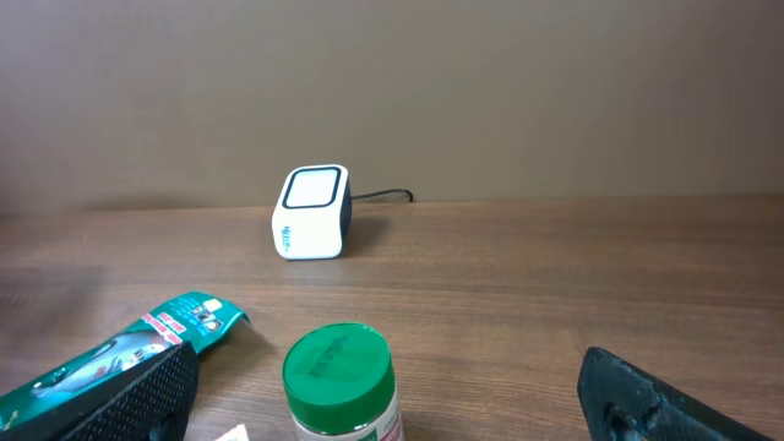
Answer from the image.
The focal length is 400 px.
If someone pokes the right side of the green-lidded jar from the camera's perspective, does it slide farther or closer with respect to the teal packet at <194, 319>?
Closer.
If the arm slides the teal packet at <194, 319> to the right in the image, does that move it toward or away from the green-lidded jar?
Toward.
If you moved straight from the lens to each object at the same pace, which trip, to the teal packet at <194, 319> or the green-lidded jar, would be quicker?
The green-lidded jar.
If y coordinates were measured upward from the bottom edge of the photo, which of the white barcode scanner or the teal packet at <194, 319> would have the larger y?
The white barcode scanner.
If the gripper must avoid moving toward the white barcode scanner, should it shift left or right in the camera image?
Right.
